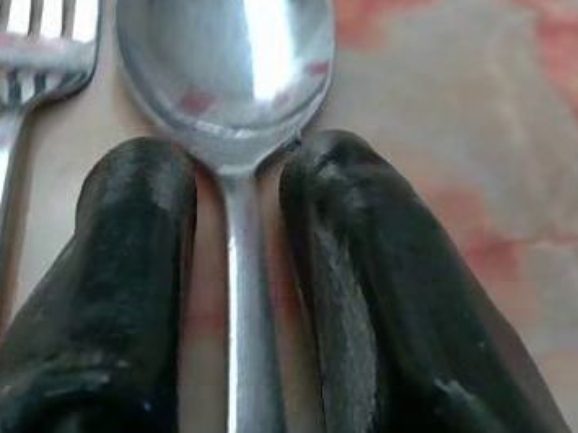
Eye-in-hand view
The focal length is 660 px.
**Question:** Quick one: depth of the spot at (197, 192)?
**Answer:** The spot at (197, 192) sits about 11.2 centimeters away.

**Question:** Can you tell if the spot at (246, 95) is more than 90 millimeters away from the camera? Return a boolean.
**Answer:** True

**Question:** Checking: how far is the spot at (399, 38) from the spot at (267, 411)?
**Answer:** I'd say 9.1 centimeters.

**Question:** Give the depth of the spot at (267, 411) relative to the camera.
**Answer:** Around 8.4 centimeters.

